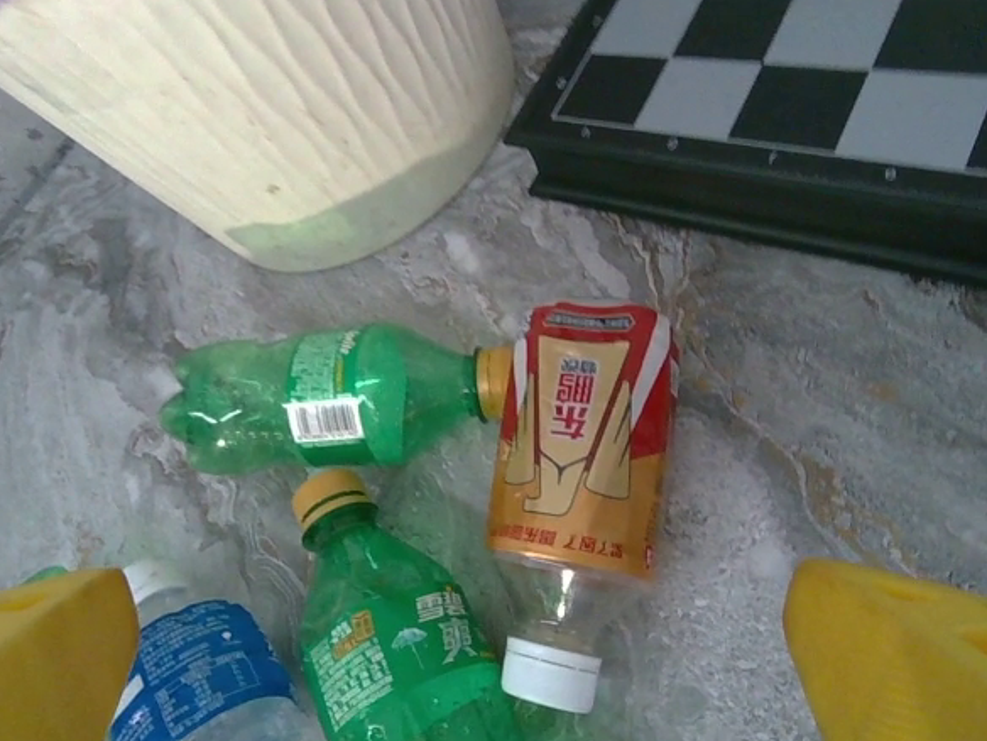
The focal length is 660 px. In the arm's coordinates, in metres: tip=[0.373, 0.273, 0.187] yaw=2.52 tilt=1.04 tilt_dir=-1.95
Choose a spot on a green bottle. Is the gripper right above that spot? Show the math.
Green bottle: at (403, 672)
Spot straight below the gripper: (654, 682)
Offset right in the picture ≈ -0.065 m
Offset up in the picture ≈ 0.001 m
Picture right, in the arm's axes = (cos(yaw), sin(yaw)) = (cos(2.52), sin(2.52)) = (-0.813, 0.582)
Picture up, in the arm's axes = (-sin(yaw), cos(yaw)) = (-0.582, -0.813)
Move = offset right · picture right + offset up · picture up = -0.065 · (-0.813, 0.582) + 0.001 · (-0.582, -0.813) = (0.052, -0.039) m
Target = tip + move = (0.373, 0.273) + (0.052, -0.039) = (0.425, 0.234) m
Length of the move = √(0.052² + (-0.039)²) = 0.065 m
Lined up (within 0.02 m)? 0.065 ≥ 0.02, so no
